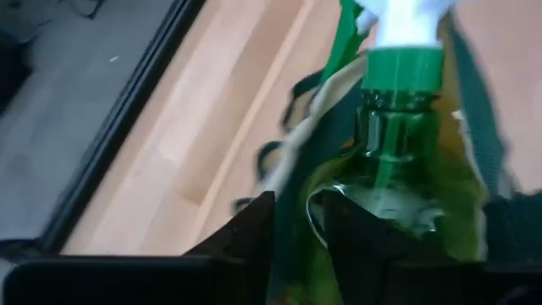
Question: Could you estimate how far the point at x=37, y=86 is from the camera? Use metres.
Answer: About 1.624m.

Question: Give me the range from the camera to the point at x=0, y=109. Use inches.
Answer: 65.3in, roughly.

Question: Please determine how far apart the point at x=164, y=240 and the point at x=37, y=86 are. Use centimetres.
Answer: That's roughly 194.0cm.

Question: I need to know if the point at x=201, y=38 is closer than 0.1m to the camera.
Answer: nope

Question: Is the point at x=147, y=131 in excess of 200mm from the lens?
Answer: yep

